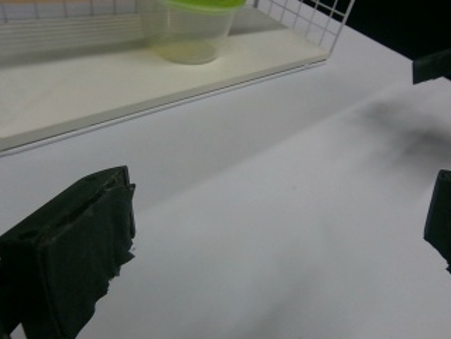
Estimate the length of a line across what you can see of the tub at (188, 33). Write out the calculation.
Physical size ≈ 8.1 cm
Edge pixels: (145, 32), (229, 32)
Apparent size = 229 − 145 = 84 px
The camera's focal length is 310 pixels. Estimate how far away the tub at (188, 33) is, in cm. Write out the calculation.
Distance = focal length × physical size / apparent size = 310 × 8.1 / 84 = 29.9 cm
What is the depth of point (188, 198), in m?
0.205
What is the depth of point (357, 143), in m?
0.306
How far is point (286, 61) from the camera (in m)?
0.371
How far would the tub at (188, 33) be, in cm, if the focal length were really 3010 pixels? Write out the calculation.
Distance = focal length × physical size / apparent size = 3010 × 8.1 / 84 = 290.2 cm
